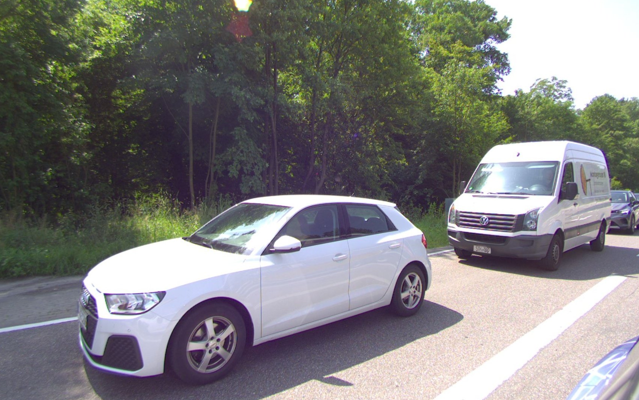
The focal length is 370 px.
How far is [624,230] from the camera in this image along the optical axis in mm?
14698

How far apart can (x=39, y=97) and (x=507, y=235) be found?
12446 mm

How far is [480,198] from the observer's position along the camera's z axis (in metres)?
7.88

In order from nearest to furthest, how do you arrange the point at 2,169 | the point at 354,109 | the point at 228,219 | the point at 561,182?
the point at 228,219
the point at 561,182
the point at 2,169
the point at 354,109

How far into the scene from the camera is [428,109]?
3470cm

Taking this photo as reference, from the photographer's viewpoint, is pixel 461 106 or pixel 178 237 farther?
pixel 461 106

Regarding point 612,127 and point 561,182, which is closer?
point 561,182

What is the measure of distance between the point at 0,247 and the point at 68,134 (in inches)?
248

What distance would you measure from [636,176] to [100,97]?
85.0 meters

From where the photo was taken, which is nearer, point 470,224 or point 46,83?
point 470,224

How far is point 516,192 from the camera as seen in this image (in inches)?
299

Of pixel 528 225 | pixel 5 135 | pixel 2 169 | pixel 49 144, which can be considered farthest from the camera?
pixel 49 144

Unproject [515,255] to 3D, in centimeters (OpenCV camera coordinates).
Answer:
(383, 105, 755)

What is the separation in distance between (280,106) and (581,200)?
8050 millimetres

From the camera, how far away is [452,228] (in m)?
7.96

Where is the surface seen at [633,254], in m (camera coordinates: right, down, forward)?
(7.24, 1.20, 9.02)

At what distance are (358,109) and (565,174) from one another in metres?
12.2

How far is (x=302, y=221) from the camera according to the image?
13.2ft

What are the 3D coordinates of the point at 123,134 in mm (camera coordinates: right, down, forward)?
(-8624, -2757, 15850)

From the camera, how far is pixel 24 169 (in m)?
10.1

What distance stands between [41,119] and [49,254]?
6.39 m

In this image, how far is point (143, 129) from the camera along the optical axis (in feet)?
49.3

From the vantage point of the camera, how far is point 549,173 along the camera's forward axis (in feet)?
27.3
